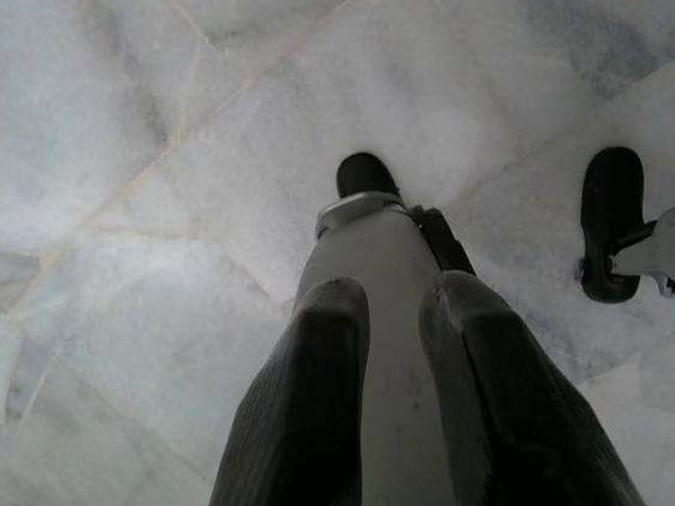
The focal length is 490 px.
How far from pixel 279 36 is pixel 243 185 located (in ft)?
0.598

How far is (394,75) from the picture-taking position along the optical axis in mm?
581

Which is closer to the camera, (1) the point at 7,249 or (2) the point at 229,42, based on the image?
(2) the point at 229,42

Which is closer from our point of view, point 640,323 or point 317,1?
point 317,1

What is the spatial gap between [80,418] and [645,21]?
908 millimetres

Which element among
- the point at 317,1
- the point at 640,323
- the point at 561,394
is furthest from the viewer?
the point at 640,323

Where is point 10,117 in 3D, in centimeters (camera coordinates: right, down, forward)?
(-40.5, -16.8, 62.1)

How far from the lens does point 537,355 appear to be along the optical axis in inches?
2.63

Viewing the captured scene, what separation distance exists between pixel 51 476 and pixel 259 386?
855mm

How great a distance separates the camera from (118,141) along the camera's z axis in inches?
24.40

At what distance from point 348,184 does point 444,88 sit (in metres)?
0.162

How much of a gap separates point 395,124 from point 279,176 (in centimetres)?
15.6

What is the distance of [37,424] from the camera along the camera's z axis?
2.370 ft

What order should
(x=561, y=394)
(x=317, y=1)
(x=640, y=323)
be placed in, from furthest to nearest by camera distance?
(x=640, y=323), (x=317, y=1), (x=561, y=394)

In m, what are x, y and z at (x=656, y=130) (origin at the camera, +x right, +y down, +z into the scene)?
(0.390, -0.151, 0.579)

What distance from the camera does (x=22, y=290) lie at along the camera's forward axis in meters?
0.675

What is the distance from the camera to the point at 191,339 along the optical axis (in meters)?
0.678

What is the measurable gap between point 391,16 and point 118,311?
1.700 ft

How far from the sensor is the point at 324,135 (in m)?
0.601

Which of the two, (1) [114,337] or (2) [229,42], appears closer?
(2) [229,42]

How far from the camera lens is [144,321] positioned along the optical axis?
67.6 centimetres

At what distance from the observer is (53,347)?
0.693 meters

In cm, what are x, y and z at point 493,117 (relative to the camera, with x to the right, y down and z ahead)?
(19.0, -16.5, 58.5)
